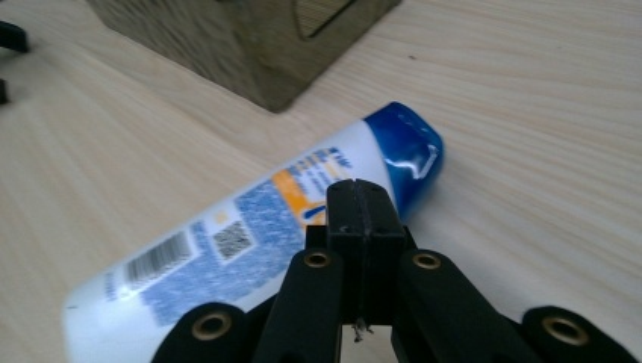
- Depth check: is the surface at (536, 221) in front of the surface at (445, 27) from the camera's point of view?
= yes
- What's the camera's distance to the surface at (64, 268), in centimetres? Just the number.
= 18.1
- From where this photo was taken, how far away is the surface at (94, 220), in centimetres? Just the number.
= 19.6
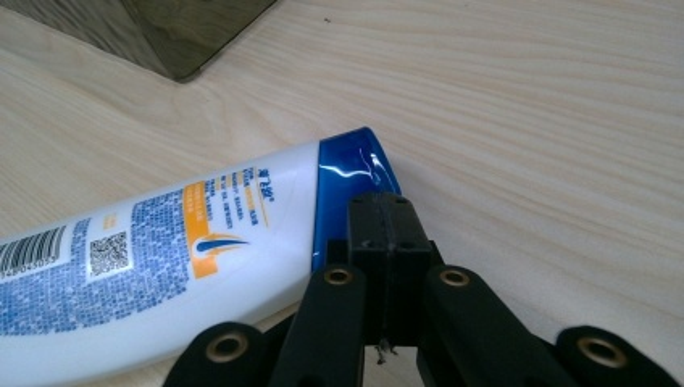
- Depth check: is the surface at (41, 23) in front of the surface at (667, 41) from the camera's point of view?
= no
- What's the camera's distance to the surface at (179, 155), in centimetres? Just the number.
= 18.0
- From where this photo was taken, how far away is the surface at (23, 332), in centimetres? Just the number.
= 10.8
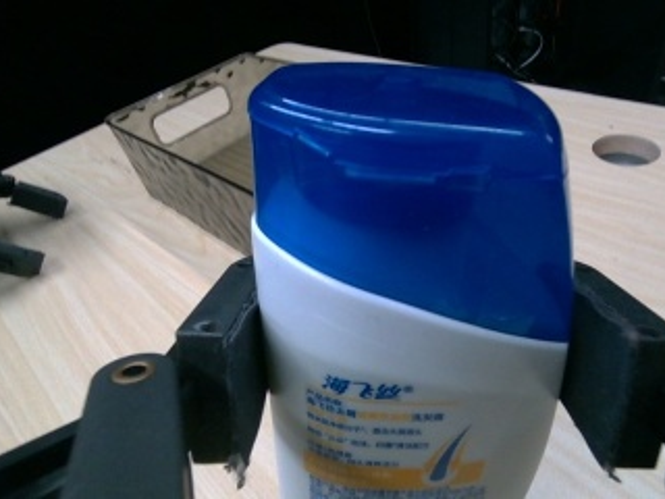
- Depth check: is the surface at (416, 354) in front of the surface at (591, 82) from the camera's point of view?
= yes
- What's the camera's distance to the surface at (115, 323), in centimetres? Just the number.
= 31.9
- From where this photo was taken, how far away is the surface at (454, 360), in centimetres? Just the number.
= 6.9
